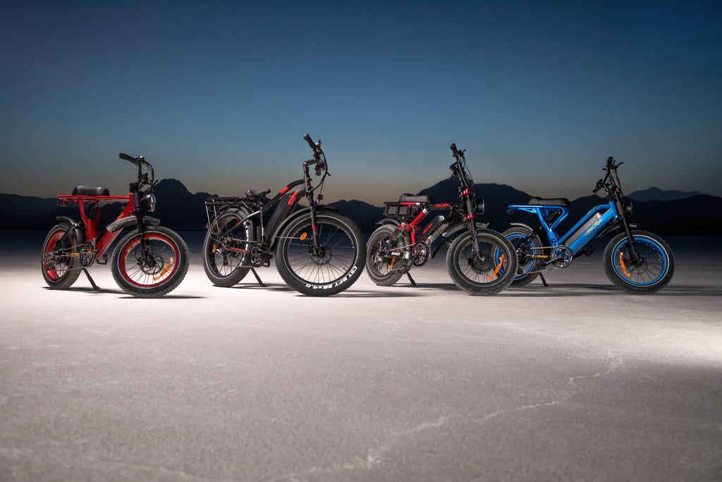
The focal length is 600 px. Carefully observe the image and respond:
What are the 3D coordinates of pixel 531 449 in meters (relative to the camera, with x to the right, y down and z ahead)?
(0.63, 0.77, 2.23)

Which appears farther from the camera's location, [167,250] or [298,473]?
[167,250]

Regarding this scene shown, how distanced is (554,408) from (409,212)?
5626 mm

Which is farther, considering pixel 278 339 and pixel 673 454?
pixel 278 339

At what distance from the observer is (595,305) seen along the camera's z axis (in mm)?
6148

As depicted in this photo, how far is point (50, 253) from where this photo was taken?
752cm

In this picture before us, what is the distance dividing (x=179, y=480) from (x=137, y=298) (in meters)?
4.89

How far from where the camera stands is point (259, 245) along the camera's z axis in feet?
24.2

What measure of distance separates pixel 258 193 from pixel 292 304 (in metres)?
2.06

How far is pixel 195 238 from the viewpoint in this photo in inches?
1181

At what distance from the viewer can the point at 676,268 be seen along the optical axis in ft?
35.4

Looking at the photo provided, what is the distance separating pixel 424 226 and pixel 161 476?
6.41 metres

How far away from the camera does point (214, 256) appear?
8234 millimetres

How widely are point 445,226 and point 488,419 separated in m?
5.35

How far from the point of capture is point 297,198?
24.0ft

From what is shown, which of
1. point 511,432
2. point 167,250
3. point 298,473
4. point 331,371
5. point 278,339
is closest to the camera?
point 298,473

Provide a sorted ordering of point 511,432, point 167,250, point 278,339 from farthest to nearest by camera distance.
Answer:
point 167,250 > point 278,339 > point 511,432

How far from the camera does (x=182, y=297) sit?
6.68m

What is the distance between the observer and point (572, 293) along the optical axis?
23.7 feet

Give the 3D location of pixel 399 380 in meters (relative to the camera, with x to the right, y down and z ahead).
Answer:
(0.20, 0.74, 3.19)

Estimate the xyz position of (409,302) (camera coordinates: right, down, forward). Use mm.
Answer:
(517, 657, 6434)

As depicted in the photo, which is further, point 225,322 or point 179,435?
point 225,322

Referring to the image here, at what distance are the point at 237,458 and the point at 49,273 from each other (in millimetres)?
6398
